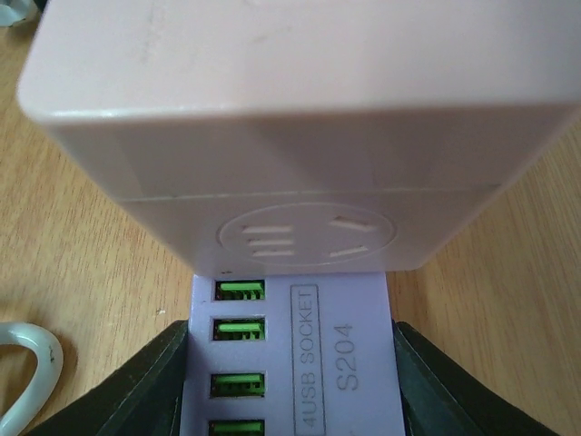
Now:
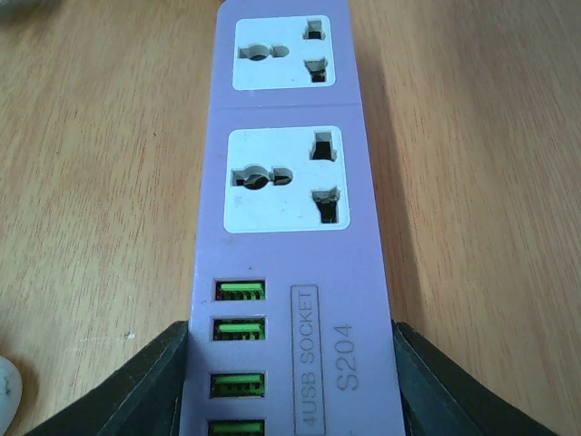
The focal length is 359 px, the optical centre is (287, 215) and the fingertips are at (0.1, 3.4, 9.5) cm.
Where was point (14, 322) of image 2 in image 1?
[53, 299]
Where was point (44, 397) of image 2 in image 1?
[83, 367]
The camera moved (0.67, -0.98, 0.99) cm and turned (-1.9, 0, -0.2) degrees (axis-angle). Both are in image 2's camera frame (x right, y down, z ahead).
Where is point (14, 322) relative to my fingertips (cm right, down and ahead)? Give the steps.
Match in image 1: (53, 299)
Lens distortion: small
With the camera's turn undone = (53, 299) rotated by (1.9, 0, 0.2) degrees = (54, 286)
Parallax in x = 54 - 14 = 40 px
Pixels from centre = 54 - 287 = -233 px
Depth = (focal length · move right - pixels from centre · move ahead) / parallax = (359 · 0.67 - (-233) · 0.99) / 40 = (240.53 - (-230.67)) / 40 = 471.2 / 40 = 11.8 cm
Right of the camera ≈ -9.2 cm
Down from the camera ≈ 3.6 cm
Offset = (right, down, depth) - fingertips = (-9.2, 3.6, 11.8) - (0.1, 3.4, 9.5) = (-9.3, 0.2, 2.3) cm
Is that point where the fingertips would close? no
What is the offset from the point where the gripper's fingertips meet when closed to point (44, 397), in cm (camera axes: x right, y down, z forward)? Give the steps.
Match in image 1: (83, 367)
Lens distortion: small
With the camera's turn undone = (83, 367) rotated by (1.9, 0, 0.2) degrees = (85, 352)
Parallax in y = 352 - 397 = -45 px
Pixels from centre = 352 - 215 = 137 px
Depth = (focal length · move down - pixels from centre · move ahead) / parallax = (359 · (-0.98) - 137 · 0.99) / (-45) = (-351.82 - 135.63) / (-45) = -487.45 / (-45) = 10.8 cm
Right of the camera ≈ -7.4 cm
Down from the camera ≈ 5.6 cm
Offset = (right, down, depth) - fingertips = (-7.4, 5.6, 10.8) - (0.1, 3.4, 9.5) = (-7.5, 2.2, 1.3) cm
Is that point where the fingertips would close? no
